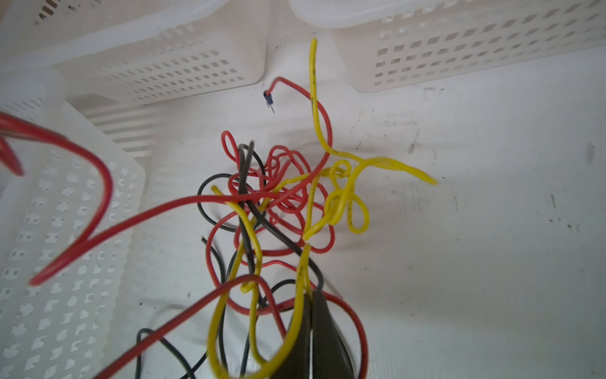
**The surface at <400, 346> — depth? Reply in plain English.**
Judging by eye, the surface at <400, 346> is 0.146 m from the camera.

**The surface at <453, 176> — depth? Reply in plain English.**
Judging by eye, the surface at <453, 176> is 0.169 m from the camera.

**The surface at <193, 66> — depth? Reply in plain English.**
Judging by eye, the surface at <193, 66> is 0.199 m from the camera.

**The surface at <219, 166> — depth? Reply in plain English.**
Judging by eye, the surface at <219, 166> is 0.224 m from the camera.

